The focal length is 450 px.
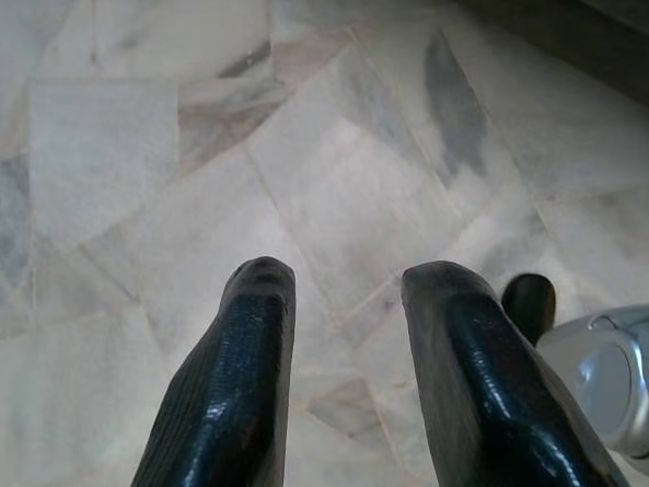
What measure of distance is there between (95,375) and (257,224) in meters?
0.36

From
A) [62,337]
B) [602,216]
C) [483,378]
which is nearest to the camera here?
[483,378]

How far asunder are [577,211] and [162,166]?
631 mm

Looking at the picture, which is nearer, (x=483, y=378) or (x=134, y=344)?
(x=483, y=378)

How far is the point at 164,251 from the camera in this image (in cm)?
70.5

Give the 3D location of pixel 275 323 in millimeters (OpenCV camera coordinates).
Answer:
(-8, 12, 69)

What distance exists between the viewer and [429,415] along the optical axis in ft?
0.28

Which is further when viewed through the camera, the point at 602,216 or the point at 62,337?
the point at 62,337

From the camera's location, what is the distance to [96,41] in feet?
2.59

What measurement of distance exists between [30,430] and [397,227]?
27.07 inches

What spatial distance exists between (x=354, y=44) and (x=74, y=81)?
0.50 meters

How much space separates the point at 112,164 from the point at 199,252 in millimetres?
222

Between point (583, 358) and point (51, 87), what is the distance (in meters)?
0.91

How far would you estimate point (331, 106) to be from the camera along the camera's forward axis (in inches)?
27.10

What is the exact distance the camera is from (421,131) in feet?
2.19

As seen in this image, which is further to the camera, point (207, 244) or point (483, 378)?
point (207, 244)

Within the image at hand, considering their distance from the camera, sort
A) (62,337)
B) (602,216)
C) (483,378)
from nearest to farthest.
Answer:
(483,378) → (602,216) → (62,337)

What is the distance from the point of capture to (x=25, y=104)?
2.634ft

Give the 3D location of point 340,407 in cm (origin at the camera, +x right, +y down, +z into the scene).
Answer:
(2.3, 23.4, 63.4)

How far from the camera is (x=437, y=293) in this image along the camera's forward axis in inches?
3.12

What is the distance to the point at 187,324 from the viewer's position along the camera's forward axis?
68.7 centimetres

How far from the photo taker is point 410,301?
0.09m

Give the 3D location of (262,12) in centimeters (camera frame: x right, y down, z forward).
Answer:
(-10.2, -37.7, 72.6)
